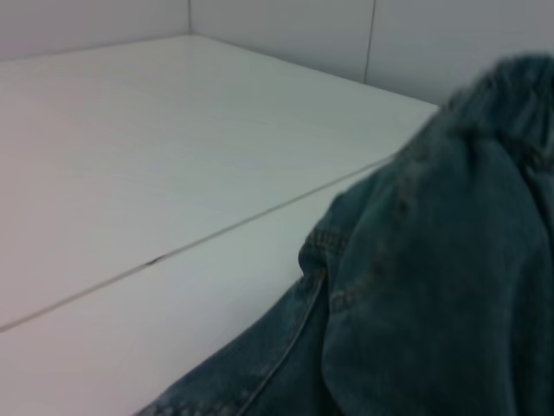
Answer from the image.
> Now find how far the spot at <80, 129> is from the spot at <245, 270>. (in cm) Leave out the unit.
32.7
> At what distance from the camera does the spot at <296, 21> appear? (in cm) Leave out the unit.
86.5
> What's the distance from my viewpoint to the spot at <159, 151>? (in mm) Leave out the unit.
558
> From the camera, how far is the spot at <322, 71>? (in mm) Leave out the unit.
868
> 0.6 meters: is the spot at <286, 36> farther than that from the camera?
Yes
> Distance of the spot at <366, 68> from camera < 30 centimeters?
No
